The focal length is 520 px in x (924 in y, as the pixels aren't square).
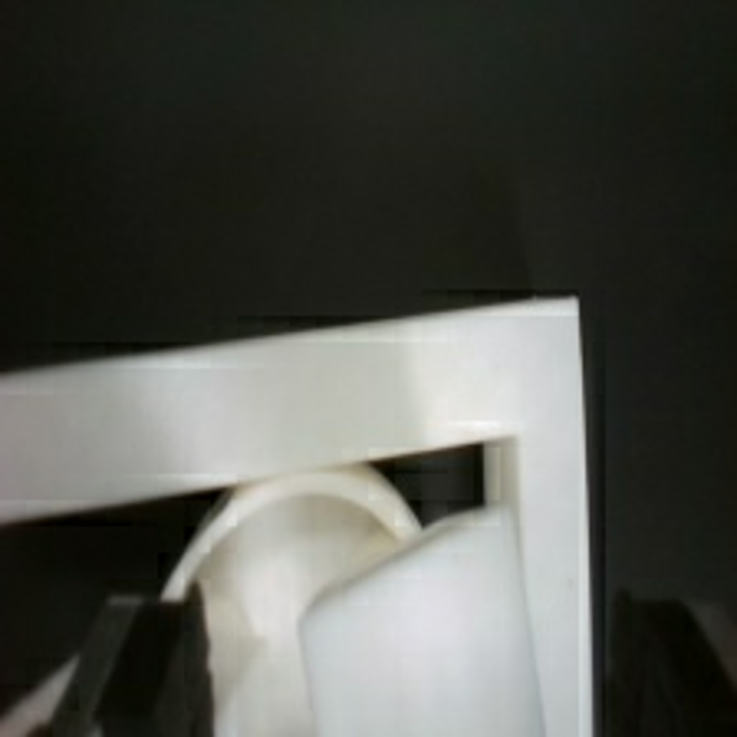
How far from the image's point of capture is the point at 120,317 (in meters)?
0.160

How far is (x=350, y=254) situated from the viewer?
0.168 metres

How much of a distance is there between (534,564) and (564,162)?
0.257 feet

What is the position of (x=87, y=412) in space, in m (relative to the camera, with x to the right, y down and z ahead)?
(-0.072, 0.007, 0.131)

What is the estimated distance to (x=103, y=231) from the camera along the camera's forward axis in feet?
0.519

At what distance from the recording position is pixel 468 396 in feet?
0.480

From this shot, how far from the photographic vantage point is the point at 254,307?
165 millimetres

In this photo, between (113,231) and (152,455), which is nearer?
(152,455)

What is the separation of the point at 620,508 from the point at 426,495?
2.76 inches

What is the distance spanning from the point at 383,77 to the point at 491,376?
0.215ft

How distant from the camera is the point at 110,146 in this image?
0.157m

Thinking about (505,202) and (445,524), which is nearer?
(445,524)

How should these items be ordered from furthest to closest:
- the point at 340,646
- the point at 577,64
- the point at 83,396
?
the point at 577,64 → the point at 83,396 → the point at 340,646

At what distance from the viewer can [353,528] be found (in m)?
0.161

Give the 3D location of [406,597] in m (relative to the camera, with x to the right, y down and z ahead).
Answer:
(0.005, 0.021, 0.082)

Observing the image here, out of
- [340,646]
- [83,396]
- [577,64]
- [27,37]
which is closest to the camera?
[340,646]

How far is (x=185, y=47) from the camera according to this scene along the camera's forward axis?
15.9cm

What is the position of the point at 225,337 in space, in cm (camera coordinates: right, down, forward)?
(-4.7, -0.4, 16.4)

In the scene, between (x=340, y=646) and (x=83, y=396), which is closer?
(x=340, y=646)

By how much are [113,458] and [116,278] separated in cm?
4.1

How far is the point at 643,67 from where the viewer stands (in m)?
0.180

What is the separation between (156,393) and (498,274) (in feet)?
0.356

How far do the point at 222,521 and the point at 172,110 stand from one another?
0.073m
